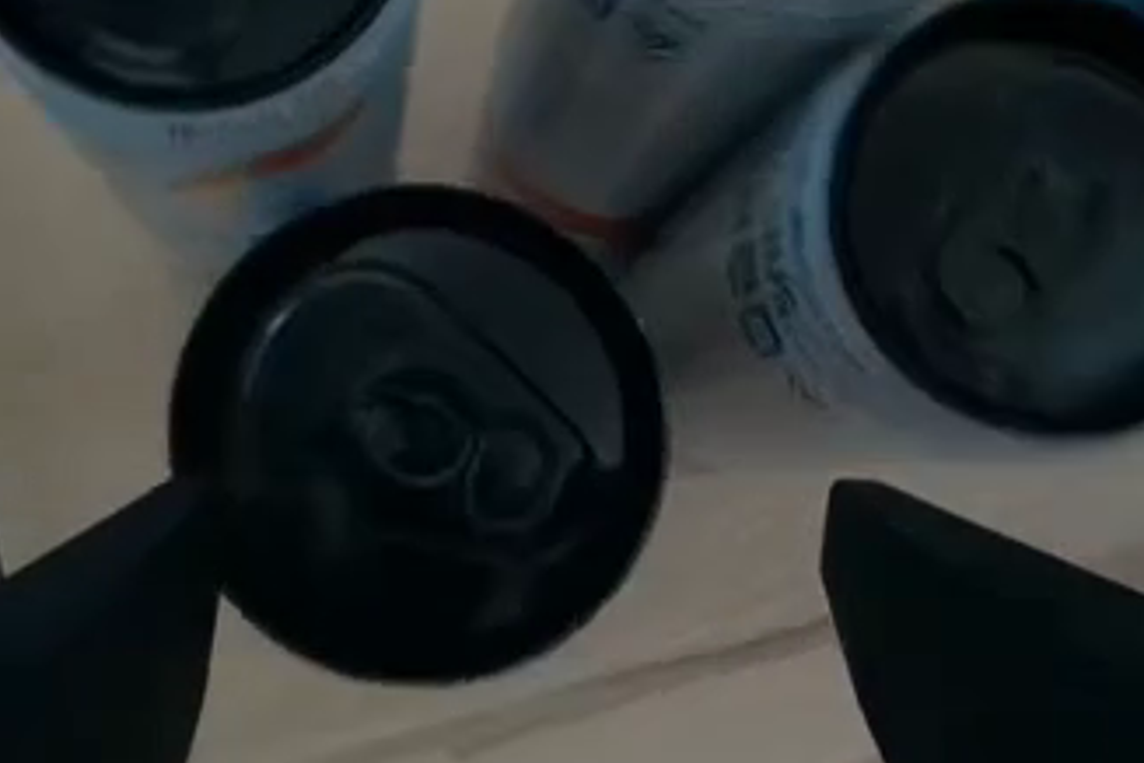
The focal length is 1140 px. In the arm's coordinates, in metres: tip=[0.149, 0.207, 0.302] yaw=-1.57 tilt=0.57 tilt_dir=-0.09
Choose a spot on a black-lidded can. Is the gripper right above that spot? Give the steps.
Black-lidded can: at (418, 397)
Spot straight below the gripper: (541, 544)
Error right in the picture: about -0.012 m
Error up in the picture: about 0.015 m
Picture right, in the arm's axes = (cos(yaw), sin(yaw)) = (cos(-1.57), sin(-1.57)) = (0.001, -1.000)
Picture up, in the arm's axes = (-sin(yaw), cos(yaw)) = (1.000, 0.001)
Move = error right * picture right + error up * picture up = -0.012 * (0.001, -1.000) + 0.015 * (1.000, 0.001) = (0.015, 0.012) m
Target = tip + move = (0.149, 0.207) + (0.015, 0.012) = (0.164, 0.219) m
Length of the move = sqrt(0.015^2 + 0.012^2) = 0.019 m
Lined up (within 0.02 m)? 0.019 < 0.02, so yes
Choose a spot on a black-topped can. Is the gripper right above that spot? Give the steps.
Black-topped can: at (963, 274)
Spot straight below the gripper: (541, 544)
Error right in the picture: about 0.051 m
Error up in the picture: about 0.031 m
Picture right, in the arm's axes = (cos(yaw), sin(yaw)) = (cos(-1.57), sin(-1.57)) = (0.001, -1.000)
Picture up, in the arm's axes = (-sin(yaw), cos(yaw)) = (1.000, 0.001)
Move = error right * picture right + error up * picture up = 0.051 * (0.001, -1.000) + 0.031 * (1.000, 0.001) = (0.031, -0.051) m
Target = tip + move = (0.149, 0.207) + (0.031, -0.051) = (0.180, 0.156) m
Length of the move = sqrt(0.031^2 + (-0.051)^2) = 0.060 m
Lined up (within 0.02 m)? 0.060 >= 0.02, so no
